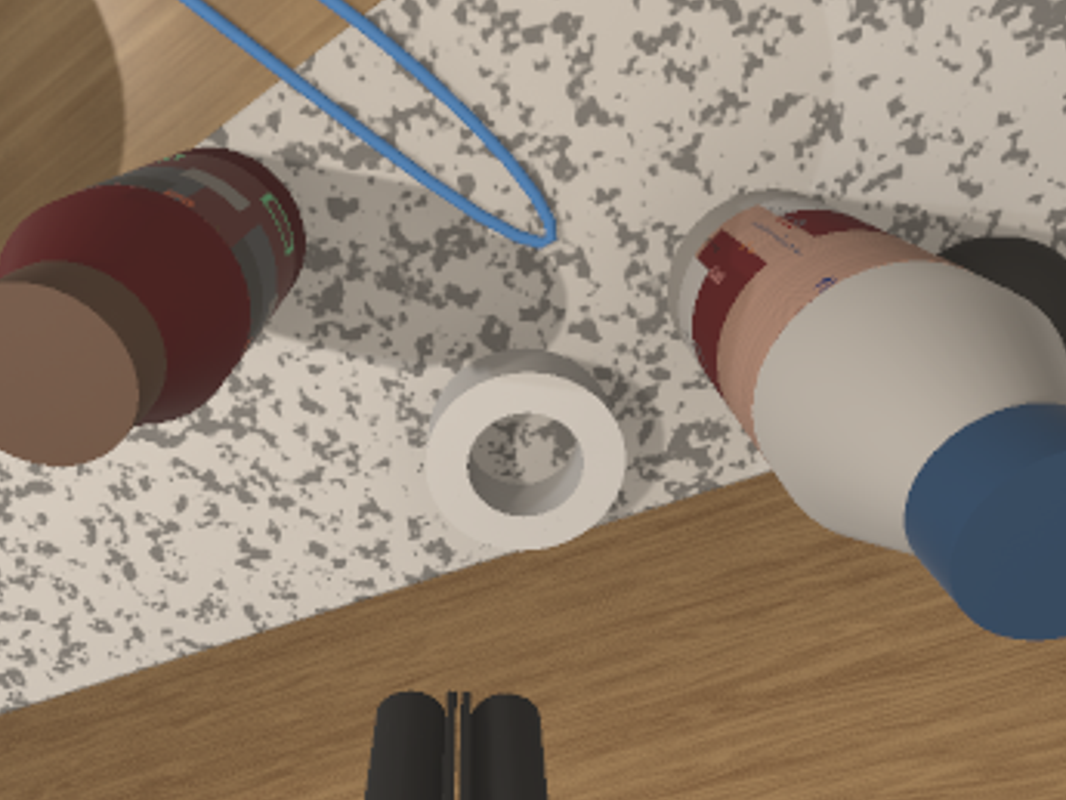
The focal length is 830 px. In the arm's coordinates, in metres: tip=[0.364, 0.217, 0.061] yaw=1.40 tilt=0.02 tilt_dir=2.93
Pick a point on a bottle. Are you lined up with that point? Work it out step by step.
Bottle: at (122, 307)
Spot straight below the gripper: (464, 428)
Gap right in the image ≈ -0.054 m
Gap up in the image ≈ 0.054 m
Image right, in the arm's axes = (cos(yaw), sin(yaw)) = (cos(1.40), sin(1.40)) = (0.170, 0.985)
Image up, in the arm's axes = (-sin(yaw), cos(yaw)) = (-0.985, 0.170)
Move = gap right × image right + gap up × image up = -0.054 × (0.170, 0.985) + 0.054 × (-0.985, 0.170) = (-0.062, -0.044) m
Target = tip + move = (0.364, 0.217) + (-0.062, -0.044) = (0.302, 0.173) m
Distance to move = √((-0.062)² + (-0.044)²) = 0.076 m
Lined up (within 0.02 m)? 0.076 ≥ 0.02, so no
